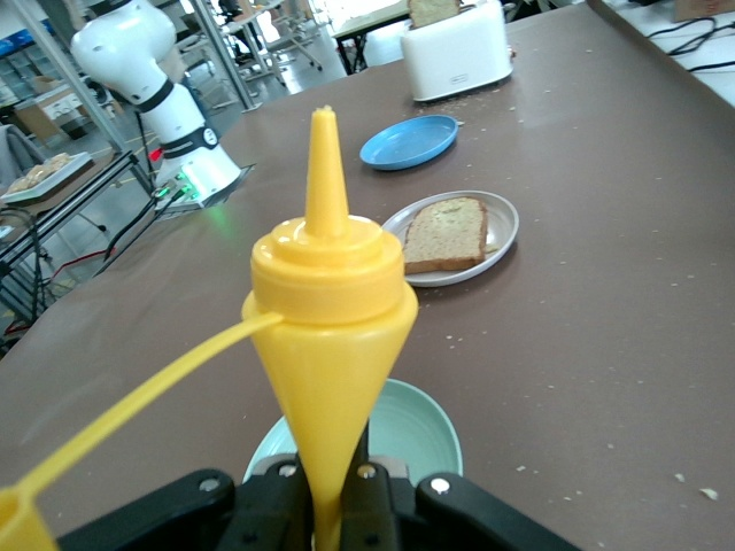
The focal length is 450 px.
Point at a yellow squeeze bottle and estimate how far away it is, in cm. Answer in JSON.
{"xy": [327, 266], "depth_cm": 10.4}
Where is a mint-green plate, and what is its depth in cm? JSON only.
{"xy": [411, 431], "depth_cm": 40.3}
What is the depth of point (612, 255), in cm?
49.7
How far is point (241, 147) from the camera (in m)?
1.29
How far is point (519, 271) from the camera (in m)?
0.53
